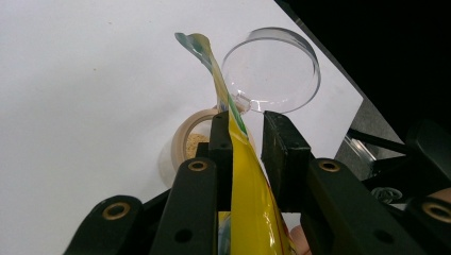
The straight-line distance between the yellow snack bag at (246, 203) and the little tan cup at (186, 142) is 5.2 in.
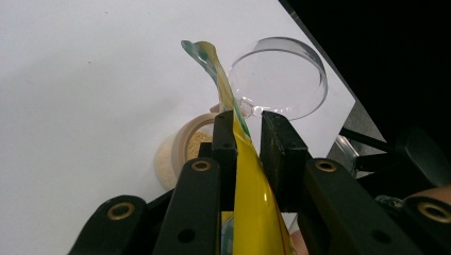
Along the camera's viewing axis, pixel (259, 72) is 7.4 in out.
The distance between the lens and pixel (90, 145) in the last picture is 9.6 in.
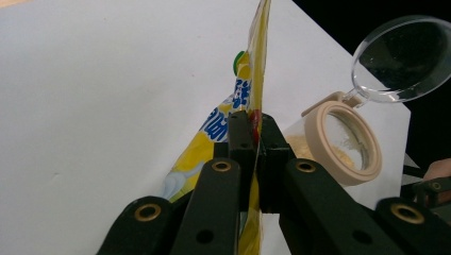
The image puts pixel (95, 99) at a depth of 8.7 in.
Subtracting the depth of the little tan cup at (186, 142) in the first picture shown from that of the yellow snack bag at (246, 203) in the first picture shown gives -4.9 in.
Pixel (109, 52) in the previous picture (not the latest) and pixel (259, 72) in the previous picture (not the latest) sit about 7.5 in from each other.
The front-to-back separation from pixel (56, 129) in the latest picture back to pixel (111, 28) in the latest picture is 2.7 in.
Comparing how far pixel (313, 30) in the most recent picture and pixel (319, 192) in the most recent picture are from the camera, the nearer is pixel (319, 192) in the most recent picture.
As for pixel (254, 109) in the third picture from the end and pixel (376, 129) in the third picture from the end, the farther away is pixel (376, 129) in the third picture from the end.
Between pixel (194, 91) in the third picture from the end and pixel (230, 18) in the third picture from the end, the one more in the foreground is pixel (194, 91) in the third picture from the end.
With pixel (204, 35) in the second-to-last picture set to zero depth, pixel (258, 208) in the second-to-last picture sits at -10.4 in.
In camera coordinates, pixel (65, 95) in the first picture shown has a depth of 10.0 in.
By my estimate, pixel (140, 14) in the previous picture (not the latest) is 11.8 in from the camera.
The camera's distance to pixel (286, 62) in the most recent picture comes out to 14.8 in.
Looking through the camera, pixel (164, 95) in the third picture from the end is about 11.8 in away.
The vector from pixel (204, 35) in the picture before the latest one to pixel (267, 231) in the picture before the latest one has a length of 12.6 in.
